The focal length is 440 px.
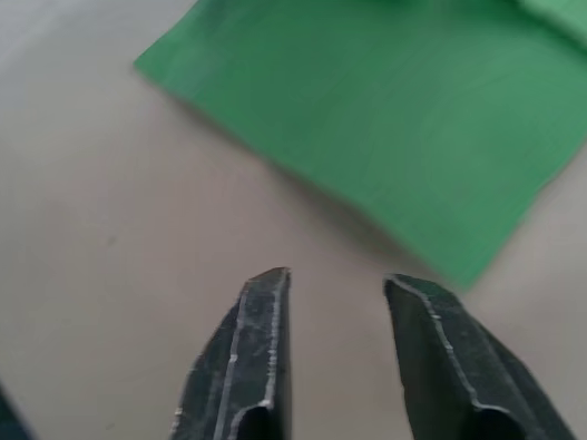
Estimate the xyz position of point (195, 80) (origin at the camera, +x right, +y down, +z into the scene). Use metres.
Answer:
(-0.044, -0.062, 0.197)

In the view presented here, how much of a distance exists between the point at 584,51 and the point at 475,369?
146 mm

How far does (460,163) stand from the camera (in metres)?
0.148

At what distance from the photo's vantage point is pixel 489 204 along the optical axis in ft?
0.462

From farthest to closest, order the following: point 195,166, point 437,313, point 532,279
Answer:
point 195,166, point 532,279, point 437,313

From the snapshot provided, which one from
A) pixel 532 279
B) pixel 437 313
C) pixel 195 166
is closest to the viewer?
pixel 437 313

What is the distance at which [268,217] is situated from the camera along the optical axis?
16.1 cm

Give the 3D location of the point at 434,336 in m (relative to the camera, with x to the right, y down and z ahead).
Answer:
(0.023, 0.019, 0.069)

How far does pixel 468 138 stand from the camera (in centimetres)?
15.2

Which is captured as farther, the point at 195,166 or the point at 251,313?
the point at 195,166

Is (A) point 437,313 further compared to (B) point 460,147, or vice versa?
(B) point 460,147

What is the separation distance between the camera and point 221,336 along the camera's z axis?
2.74 inches

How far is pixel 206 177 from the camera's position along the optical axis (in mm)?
177

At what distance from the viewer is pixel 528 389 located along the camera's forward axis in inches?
2.36

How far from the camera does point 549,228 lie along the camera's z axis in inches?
5.23

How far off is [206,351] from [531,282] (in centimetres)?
10.4

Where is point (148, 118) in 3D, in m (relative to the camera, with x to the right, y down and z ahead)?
(-0.065, -0.045, 0.198)

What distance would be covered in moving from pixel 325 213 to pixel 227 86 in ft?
0.253

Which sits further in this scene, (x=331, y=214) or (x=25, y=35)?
(x=25, y=35)

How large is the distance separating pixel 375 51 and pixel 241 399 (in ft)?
0.511

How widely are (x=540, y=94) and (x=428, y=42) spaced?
0.047 m

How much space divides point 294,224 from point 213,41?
102 millimetres

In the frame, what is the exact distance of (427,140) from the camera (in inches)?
6.09
